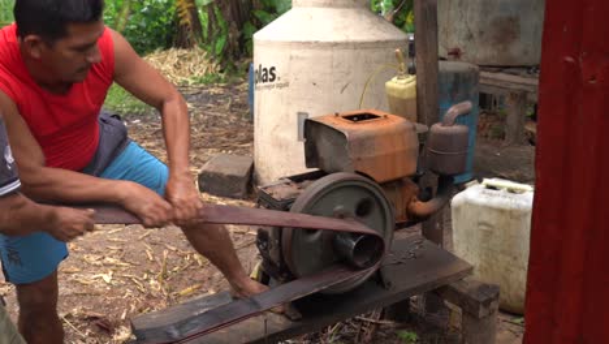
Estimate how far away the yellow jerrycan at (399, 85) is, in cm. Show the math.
Endpoints: (400, 48), (402, 116)
Actual size: about 35.6 cm
Apparent size = sqrt((402 - 400)^2 + (116 - 48)^2) = 68 px
Focal length: about 670 px
Depth = focal length * actual size / apparent size = 670 * 35.6 / 68 = 350.8 cm
